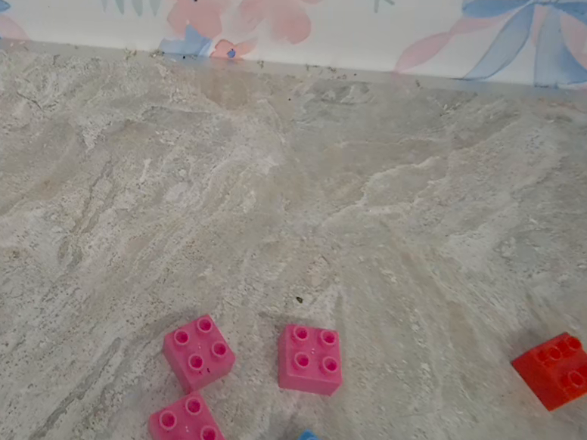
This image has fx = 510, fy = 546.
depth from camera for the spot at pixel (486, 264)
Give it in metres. The depth is 0.423 metres.
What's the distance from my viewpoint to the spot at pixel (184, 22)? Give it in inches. 19.1 inches from the camera.
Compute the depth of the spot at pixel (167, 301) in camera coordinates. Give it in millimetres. Roughly 331 millimetres.
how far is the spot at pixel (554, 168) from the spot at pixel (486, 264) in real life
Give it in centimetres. Roughly 13.0 centimetres in a straight line.
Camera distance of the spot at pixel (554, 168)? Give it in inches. Depth: 19.9 inches.
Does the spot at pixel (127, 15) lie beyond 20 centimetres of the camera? yes
